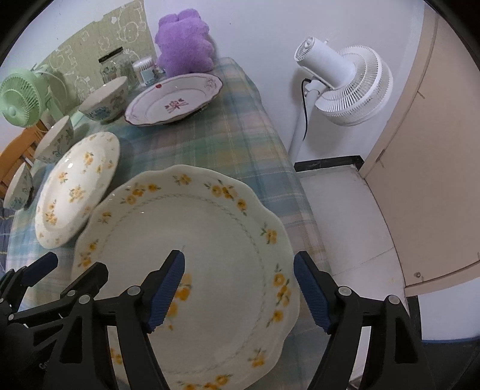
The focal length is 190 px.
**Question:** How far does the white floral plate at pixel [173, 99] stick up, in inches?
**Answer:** 1.3

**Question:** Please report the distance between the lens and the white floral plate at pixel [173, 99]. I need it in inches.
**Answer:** 11.7

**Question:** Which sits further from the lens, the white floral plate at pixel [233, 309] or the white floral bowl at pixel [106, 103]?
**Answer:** white floral bowl

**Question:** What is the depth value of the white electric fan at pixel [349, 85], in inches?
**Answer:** 13.6

